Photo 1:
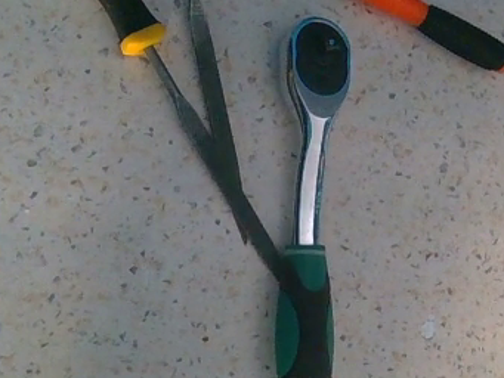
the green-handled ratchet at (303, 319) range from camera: 0.210 metres.
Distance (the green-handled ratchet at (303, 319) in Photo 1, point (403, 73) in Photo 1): 0.115 metres.
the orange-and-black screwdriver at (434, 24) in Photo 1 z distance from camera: 0.243 metres.
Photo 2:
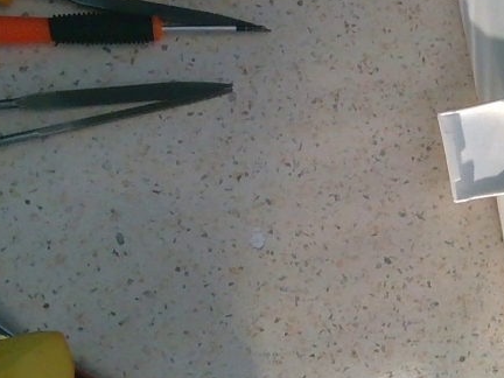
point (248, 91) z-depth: 0.226 metres.
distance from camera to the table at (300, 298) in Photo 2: 0.227 metres.
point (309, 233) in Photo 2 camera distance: 0.230 metres.
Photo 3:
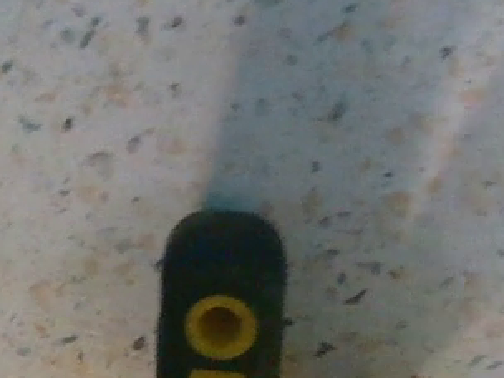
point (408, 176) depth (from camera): 0.087 metres.
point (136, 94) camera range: 0.086 metres.
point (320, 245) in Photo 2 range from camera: 0.231 metres.
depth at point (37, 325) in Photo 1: 0.206 metres.
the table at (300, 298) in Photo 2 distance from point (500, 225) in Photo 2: 0.129 metres.
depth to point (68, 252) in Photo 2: 0.205 metres.
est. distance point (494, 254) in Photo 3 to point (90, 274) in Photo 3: 0.056 metres.
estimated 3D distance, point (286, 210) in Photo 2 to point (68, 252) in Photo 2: 0.102 metres.
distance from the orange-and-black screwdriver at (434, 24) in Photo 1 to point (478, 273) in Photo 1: 0.110 metres.
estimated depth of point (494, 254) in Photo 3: 0.089 metres.
